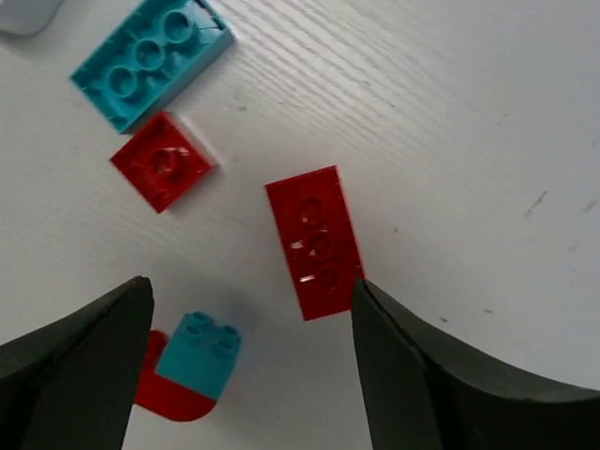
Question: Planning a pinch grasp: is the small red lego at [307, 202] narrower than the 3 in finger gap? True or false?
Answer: True.

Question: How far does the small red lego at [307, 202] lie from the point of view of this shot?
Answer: 8 in.

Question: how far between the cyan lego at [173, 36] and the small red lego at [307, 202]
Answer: 3 in.

